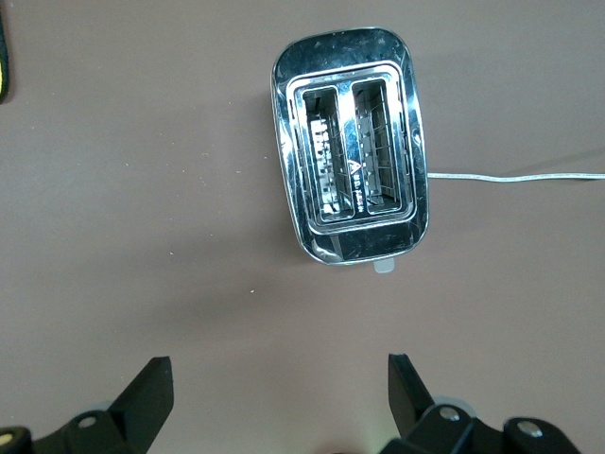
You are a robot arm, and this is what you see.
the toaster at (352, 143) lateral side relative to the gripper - right
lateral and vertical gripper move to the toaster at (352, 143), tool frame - right: 0.063 metres and up: 0.123 metres
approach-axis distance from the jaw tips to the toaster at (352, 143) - 0.238 metres
